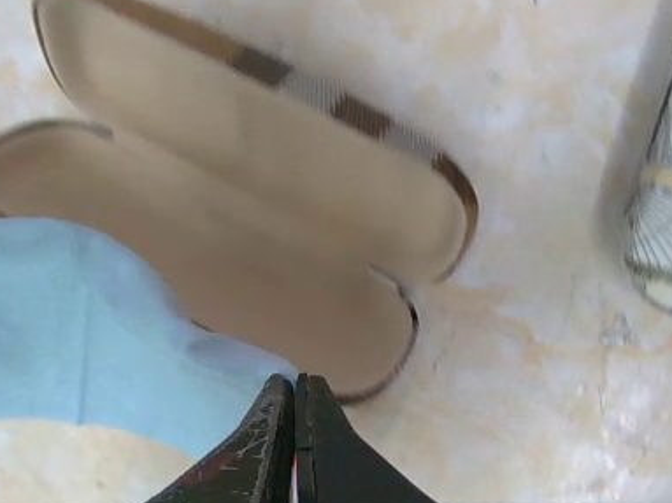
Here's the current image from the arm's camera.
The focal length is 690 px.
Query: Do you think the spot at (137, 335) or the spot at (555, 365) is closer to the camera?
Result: spot at (137, 335)
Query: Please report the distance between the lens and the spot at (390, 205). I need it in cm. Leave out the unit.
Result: 21.5
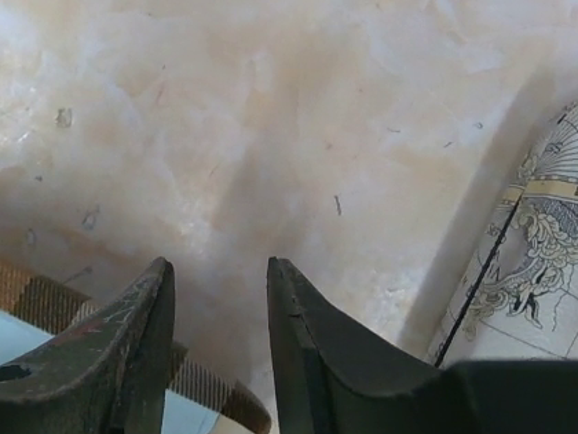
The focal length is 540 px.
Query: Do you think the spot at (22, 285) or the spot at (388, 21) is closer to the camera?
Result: spot at (22, 285)
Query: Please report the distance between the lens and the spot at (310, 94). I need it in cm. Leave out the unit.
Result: 19.2
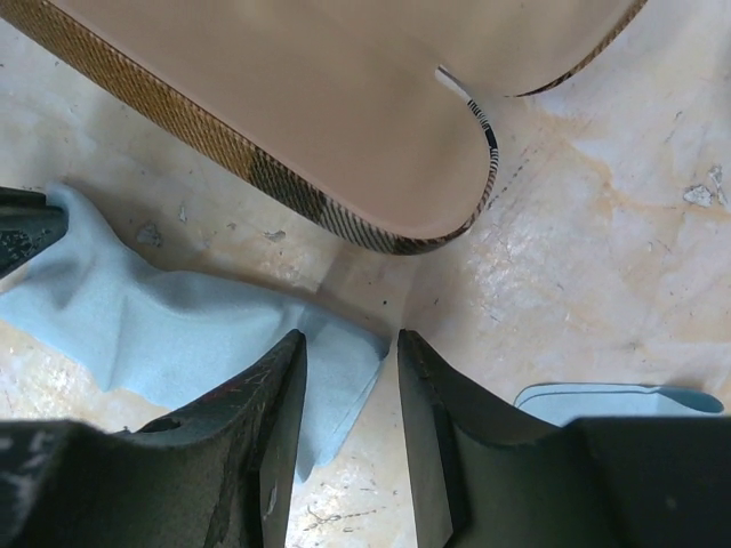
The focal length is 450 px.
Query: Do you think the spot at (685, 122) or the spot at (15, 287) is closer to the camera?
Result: spot at (685, 122)
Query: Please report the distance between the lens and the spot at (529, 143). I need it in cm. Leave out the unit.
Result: 12.9
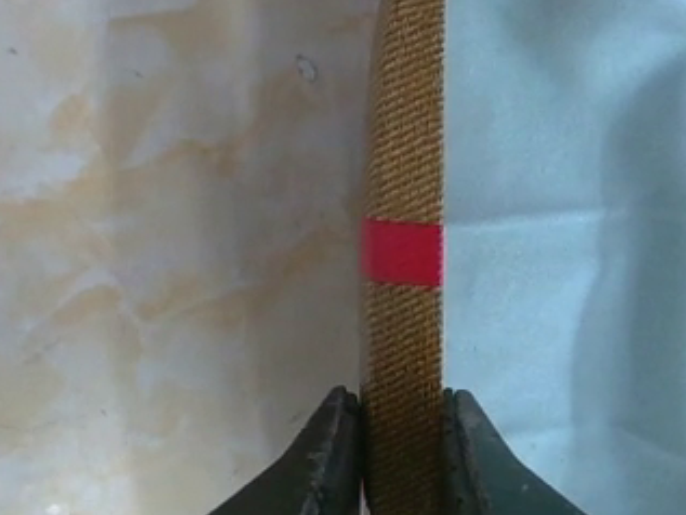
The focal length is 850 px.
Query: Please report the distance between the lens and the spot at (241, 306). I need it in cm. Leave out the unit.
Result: 19.3
